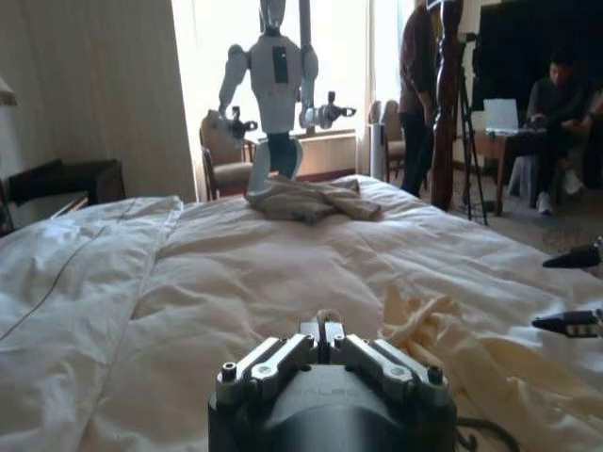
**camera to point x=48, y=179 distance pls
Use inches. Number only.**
87.2

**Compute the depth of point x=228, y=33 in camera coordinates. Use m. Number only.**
4.092

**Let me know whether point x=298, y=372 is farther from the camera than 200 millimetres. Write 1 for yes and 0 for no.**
0

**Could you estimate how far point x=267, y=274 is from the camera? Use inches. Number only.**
31.8

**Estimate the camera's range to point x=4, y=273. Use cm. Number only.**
71.8

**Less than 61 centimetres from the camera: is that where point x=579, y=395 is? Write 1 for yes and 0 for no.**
1

